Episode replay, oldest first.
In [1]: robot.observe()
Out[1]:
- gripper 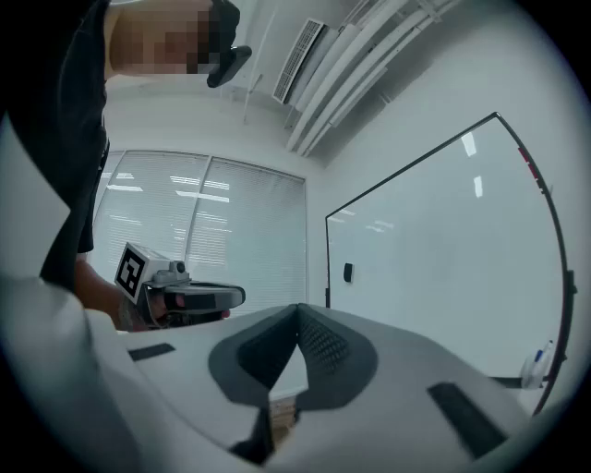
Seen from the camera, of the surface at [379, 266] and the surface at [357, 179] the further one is the surface at [357, 179].
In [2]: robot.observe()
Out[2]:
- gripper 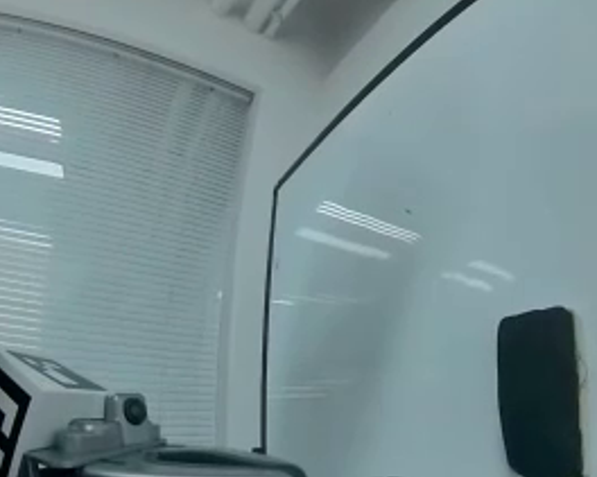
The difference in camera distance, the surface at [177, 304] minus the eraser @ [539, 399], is 2.9ft.
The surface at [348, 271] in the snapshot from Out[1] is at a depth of 2.7ft.
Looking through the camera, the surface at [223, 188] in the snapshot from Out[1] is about 4.2ft away.
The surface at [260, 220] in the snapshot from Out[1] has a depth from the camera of 4.4ft.
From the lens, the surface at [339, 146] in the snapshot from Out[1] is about 5.2ft away.
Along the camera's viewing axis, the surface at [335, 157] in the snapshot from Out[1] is 5.4ft out.
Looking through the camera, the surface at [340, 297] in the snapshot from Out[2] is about 1.5ft away.
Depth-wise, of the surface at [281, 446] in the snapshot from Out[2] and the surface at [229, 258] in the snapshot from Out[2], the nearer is the surface at [281, 446] in the snapshot from Out[2].
